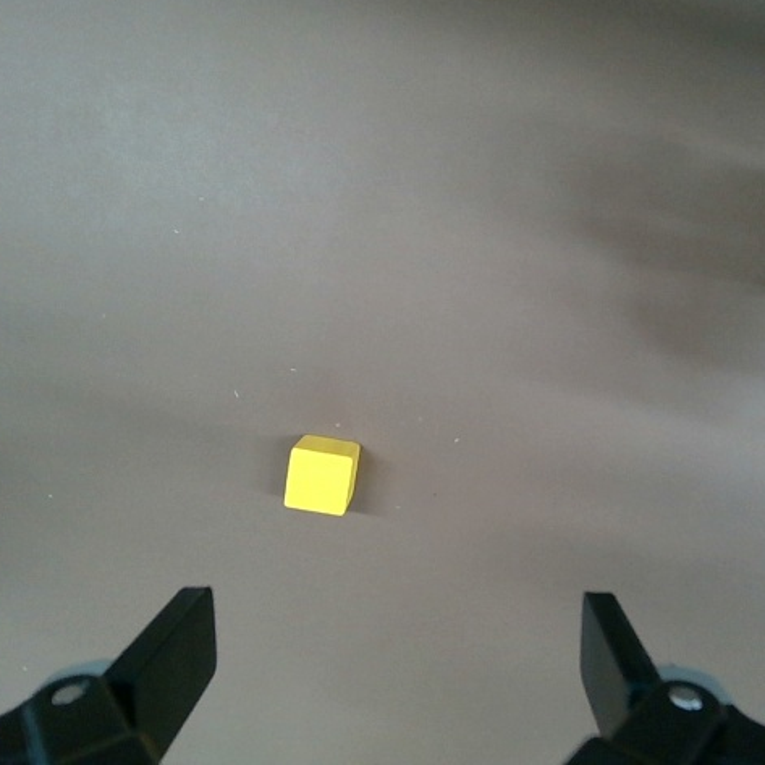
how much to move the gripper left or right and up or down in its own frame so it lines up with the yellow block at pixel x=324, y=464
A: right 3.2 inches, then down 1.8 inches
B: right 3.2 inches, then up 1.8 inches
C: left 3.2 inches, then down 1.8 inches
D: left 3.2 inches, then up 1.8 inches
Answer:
C
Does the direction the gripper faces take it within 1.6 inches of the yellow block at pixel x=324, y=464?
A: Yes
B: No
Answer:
B
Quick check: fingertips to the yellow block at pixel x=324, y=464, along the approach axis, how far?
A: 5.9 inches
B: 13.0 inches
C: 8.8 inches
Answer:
B
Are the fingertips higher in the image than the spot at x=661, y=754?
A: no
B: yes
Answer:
B
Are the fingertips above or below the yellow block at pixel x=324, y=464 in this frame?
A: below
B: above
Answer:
A
